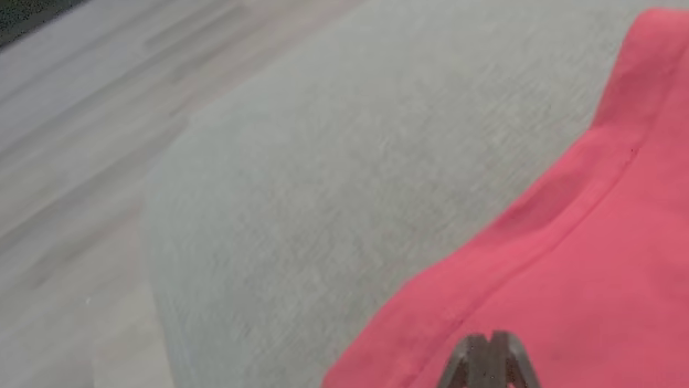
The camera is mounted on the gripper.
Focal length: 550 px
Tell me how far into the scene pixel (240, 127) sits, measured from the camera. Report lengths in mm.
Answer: 350 mm
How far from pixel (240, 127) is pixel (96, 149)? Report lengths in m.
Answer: 1.406 m
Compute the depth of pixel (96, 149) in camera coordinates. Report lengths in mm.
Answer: 1636 mm
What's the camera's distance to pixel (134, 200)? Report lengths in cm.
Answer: 131.2 cm
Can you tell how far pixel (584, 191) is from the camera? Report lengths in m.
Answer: 0.129 m
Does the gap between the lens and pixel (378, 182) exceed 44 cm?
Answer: no
